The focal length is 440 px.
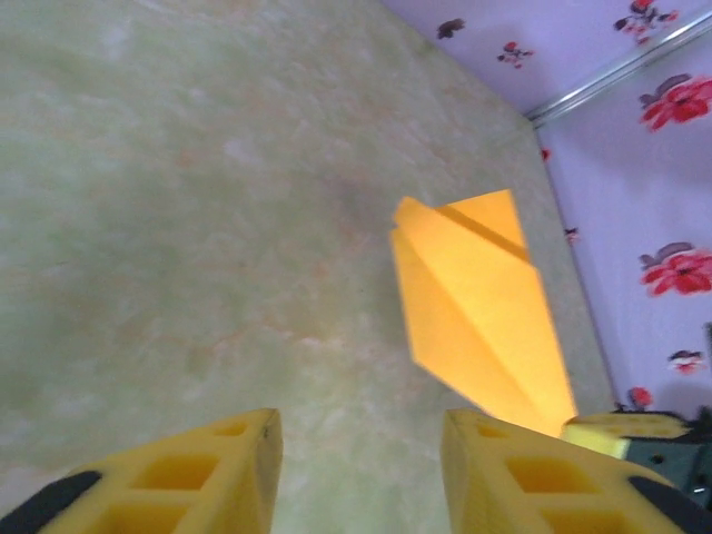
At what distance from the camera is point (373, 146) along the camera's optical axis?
0.443 metres

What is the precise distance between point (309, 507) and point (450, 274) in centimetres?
17.0

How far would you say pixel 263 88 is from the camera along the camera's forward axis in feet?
1.185

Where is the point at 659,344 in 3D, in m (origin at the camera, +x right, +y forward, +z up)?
(0.480, 0.685, -0.123)

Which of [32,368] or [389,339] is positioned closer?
[32,368]

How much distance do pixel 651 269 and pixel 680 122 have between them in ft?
0.784

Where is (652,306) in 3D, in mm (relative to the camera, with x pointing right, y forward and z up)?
(477, 697, -64)

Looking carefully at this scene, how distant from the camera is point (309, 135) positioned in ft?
1.251

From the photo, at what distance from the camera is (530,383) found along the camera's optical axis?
27.9 centimetres

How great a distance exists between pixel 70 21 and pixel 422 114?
0.378m

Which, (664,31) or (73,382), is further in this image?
(664,31)

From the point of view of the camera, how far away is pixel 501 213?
0.944 feet

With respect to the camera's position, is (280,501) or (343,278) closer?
(280,501)

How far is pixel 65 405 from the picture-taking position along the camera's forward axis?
0.201 m

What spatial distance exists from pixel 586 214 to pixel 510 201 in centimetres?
59.3

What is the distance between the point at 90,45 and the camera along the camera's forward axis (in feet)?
0.880

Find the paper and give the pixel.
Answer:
(478, 300)

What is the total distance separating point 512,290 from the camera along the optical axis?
0.917 ft
